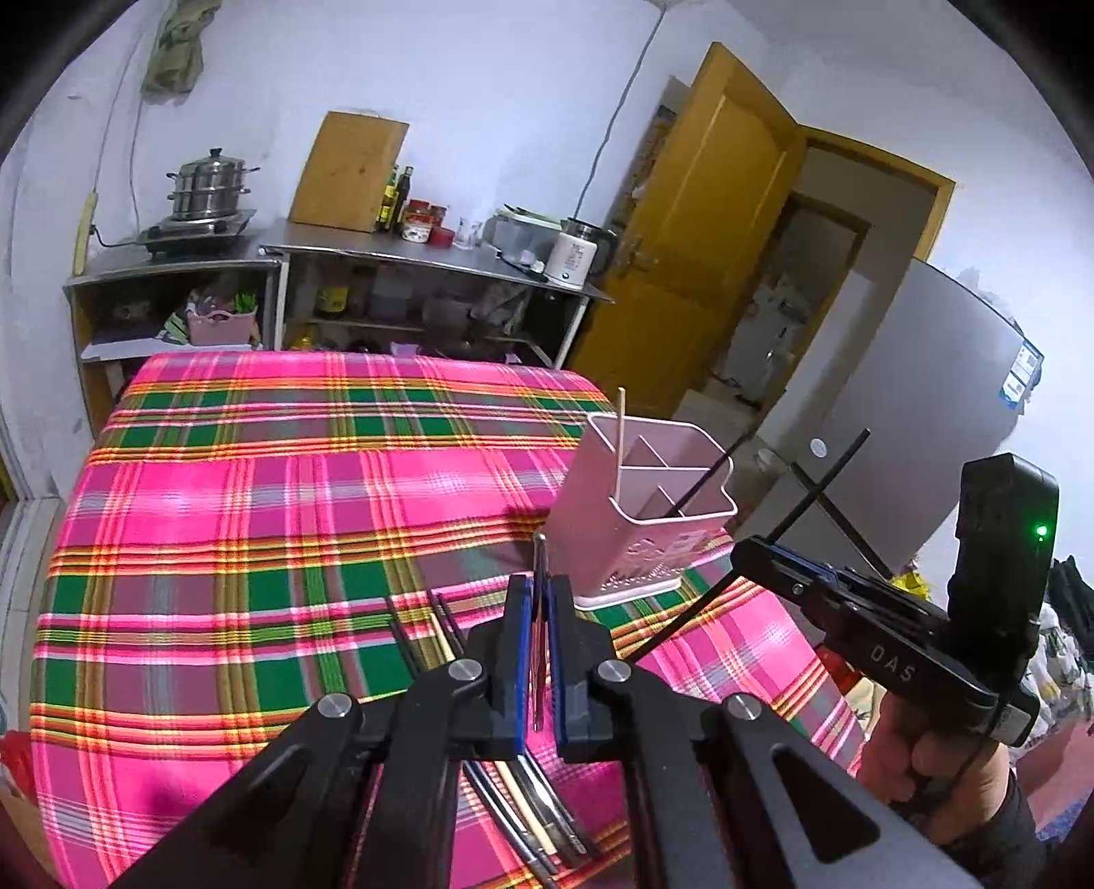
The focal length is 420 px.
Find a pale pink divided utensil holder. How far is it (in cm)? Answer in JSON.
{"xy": [617, 554], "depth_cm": 32.3}
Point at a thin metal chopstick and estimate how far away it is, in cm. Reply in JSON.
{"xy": [496, 803], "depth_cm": 20.8}
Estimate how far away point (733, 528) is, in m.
1.93
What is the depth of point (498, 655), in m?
0.08
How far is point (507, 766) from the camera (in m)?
0.23
